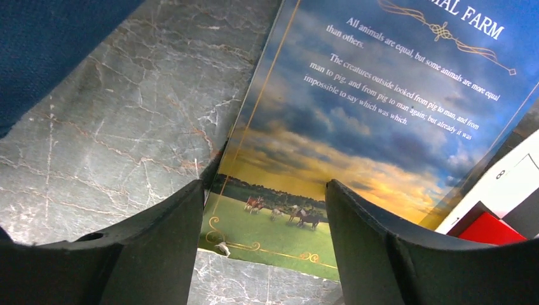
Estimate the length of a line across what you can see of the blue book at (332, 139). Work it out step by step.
Actual size ~ 15.5 cm
Endpoints: (229, 139), (503, 139)
Size in the image = 503 - 229 = 274 px
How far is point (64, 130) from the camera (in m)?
0.135
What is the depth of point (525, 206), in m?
0.180
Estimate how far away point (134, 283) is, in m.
0.069
